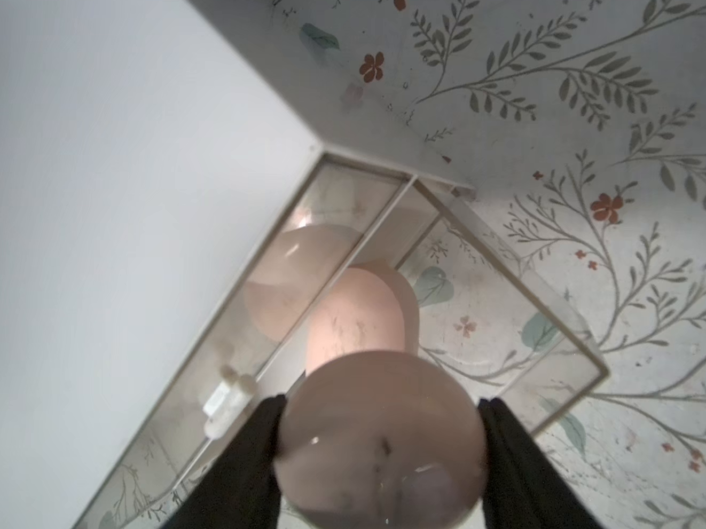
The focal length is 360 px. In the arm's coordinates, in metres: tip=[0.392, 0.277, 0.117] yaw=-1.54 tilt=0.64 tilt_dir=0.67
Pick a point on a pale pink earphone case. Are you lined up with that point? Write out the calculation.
Pale pink earphone case: pixel (380, 448)
Going straight down, the gripper lands at: (388, 417)
Gap right in the picture: about 0.007 m (measured parallel to the ground, though from here the point appears left of the landing spot)
Gap up in the picture: about 0.006 m (measured parallel to the ground, though from here the point appears below the landing spot)
Picture right, in the arm's axes = (cos(yaw), sin(yaw)) = (cos(-1.54), sin(-1.54)) = (0.031, -1.000)
Picture up, in the arm's axes = (-sin(yaw), cos(yaw)) = (1.000, 0.031)
Move = gap right * picture right + gap up * picture up = 0.007 * (0.031, -1.000) + 0.006 * (1.000, 0.031) = (0.006, -0.007) m
Target = tip + move = (0.392, 0.277) + (0.006, -0.007) = (0.398, 0.270) m
Length of the move = sqrt(0.006^2 + (-0.007)^2) = 0.009 m
Lined up (within 0.02 m)? 0.009 < 0.02, so yes
